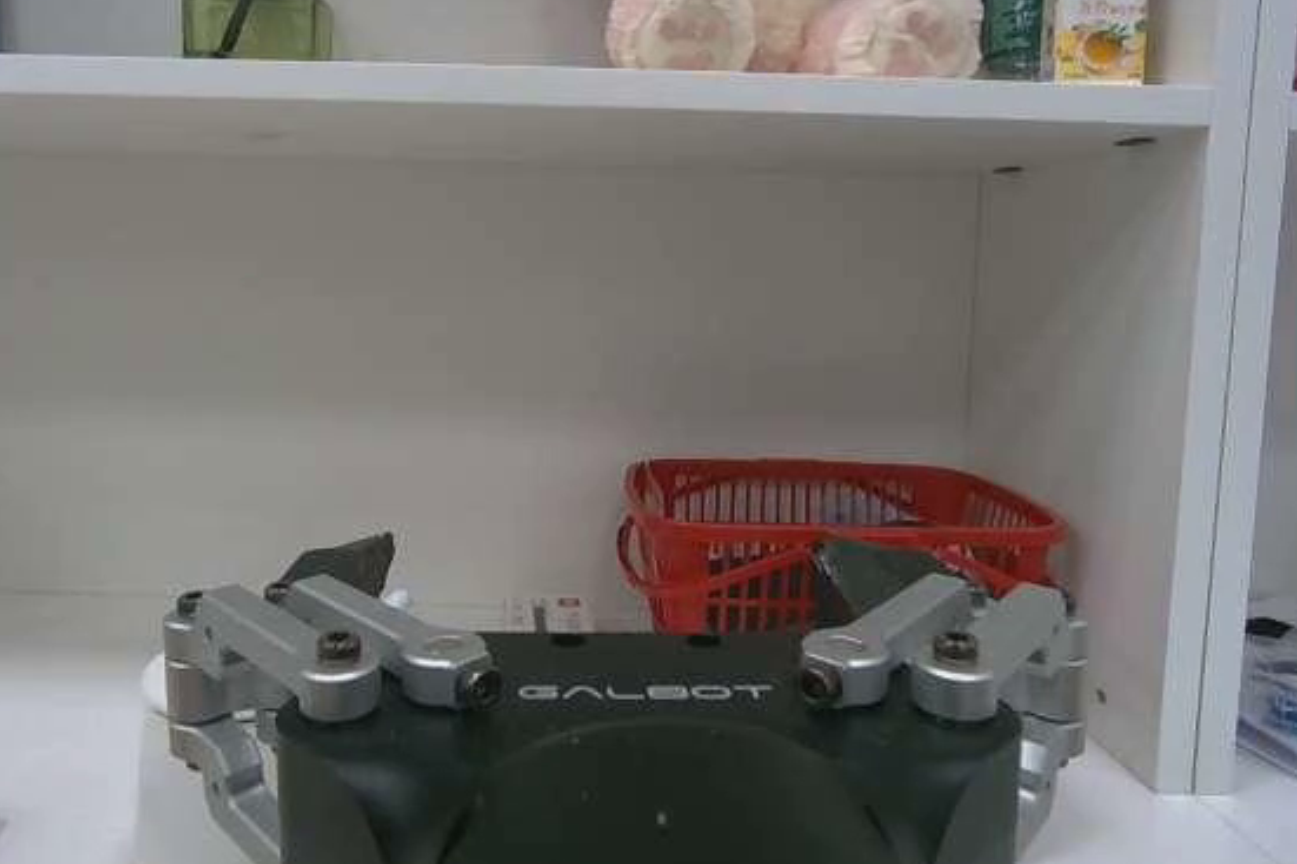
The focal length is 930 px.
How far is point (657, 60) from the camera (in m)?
0.461
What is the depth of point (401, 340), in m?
0.670
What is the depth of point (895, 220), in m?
0.668
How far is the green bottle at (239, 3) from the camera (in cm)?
62.0
